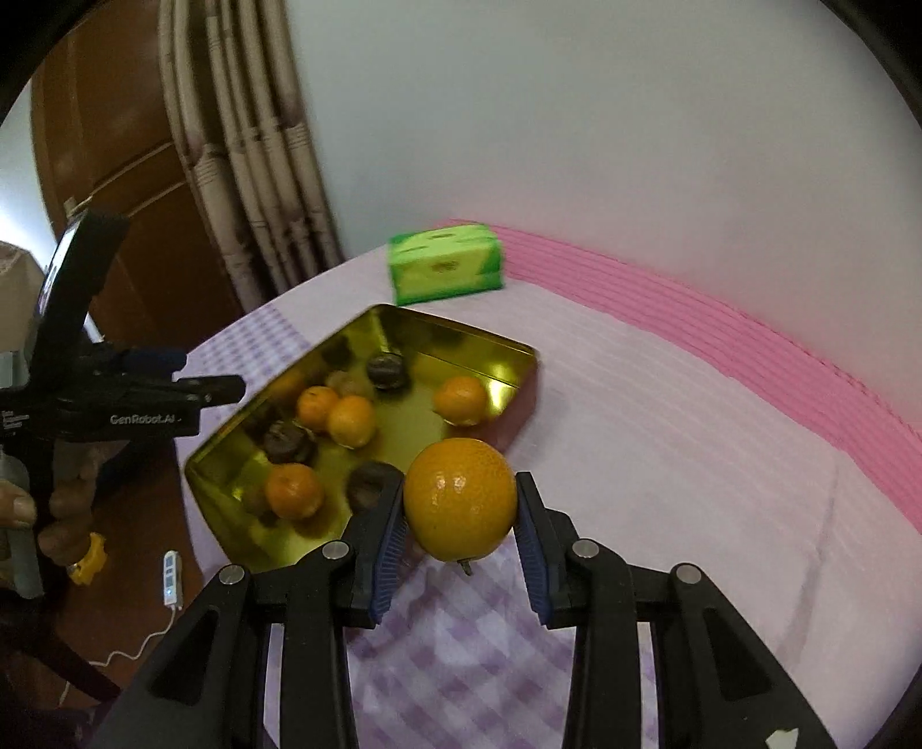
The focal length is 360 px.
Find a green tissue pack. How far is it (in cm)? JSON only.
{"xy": [453, 261], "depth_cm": 38.4}
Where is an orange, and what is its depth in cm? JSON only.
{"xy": [459, 484], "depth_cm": 9.8}
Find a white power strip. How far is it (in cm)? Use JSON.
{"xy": [171, 560], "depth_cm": 66.6}
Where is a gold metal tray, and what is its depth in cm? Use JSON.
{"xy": [437, 350], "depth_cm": 31.9}
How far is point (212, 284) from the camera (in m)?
0.973
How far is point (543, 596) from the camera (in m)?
0.068
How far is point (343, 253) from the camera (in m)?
1.208
